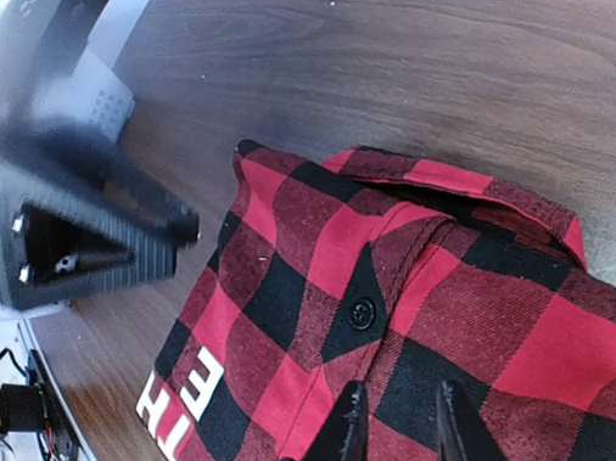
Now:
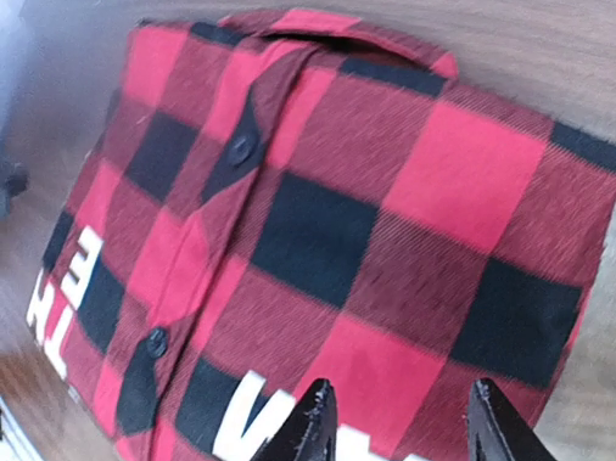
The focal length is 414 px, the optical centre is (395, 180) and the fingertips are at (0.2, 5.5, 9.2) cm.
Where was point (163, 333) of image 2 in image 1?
out of view
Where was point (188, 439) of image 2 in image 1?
out of view
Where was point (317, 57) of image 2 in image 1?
[442, 232]
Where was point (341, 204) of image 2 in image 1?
[458, 377]
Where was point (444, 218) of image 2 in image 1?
[552, 395]
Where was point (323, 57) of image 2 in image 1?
[449, 234]
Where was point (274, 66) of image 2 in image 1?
[396, 232]
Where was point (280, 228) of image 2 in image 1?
[402, 389]
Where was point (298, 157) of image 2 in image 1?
[419, 330]
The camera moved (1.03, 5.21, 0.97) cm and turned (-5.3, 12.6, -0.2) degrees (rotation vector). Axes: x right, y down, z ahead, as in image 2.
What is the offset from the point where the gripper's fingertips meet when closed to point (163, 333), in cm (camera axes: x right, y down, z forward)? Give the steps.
Same point in image 1: out of view, so can't triangulate
Estimated depth ≈ 13.6 cm
Right of the camera ≈ -9.0 cm
Down from the camera ≈ 6.0 cm
From the fingertips = (right, down, depth) - fingertips = (-9.0, 6.0, 13.6) - (0.2, 5.5, 9.2) = (-9.2, 0.5, 4.4) cm
Is that point where the fingertips would close? no
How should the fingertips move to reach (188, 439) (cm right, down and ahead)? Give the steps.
Same point in image 1: out of view, so can't triangulate
Estimated depth ≈ 12.1 cm
Right of the camera ≈ -7.8 cm
Down from the camera ≈ 9.8 cm
From the fingertips = (right, down, depth) - fingertips = (-7.8, 9.8, 12.1) - (0.2, 5.5, 9.2) = (-8.0, 4.3, 2.9) cm
Is that point where the fingertips would close? no
